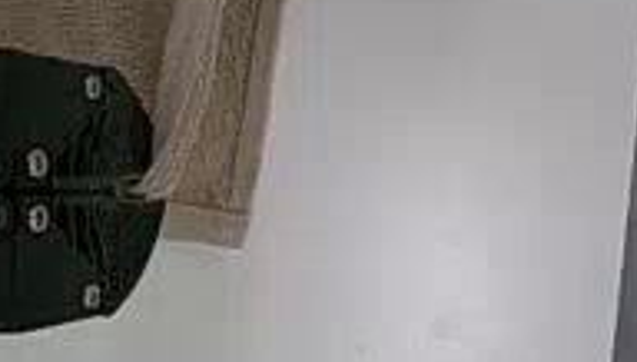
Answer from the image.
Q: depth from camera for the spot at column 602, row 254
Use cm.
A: 37.4 cm
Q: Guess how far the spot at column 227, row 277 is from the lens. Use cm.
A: 28.8 cm
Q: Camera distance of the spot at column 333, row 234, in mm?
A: 305 mm
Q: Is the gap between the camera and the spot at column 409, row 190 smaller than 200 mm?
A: no
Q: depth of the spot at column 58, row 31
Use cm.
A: 24.5 cm
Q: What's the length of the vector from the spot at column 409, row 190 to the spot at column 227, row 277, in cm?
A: 8.8 cm
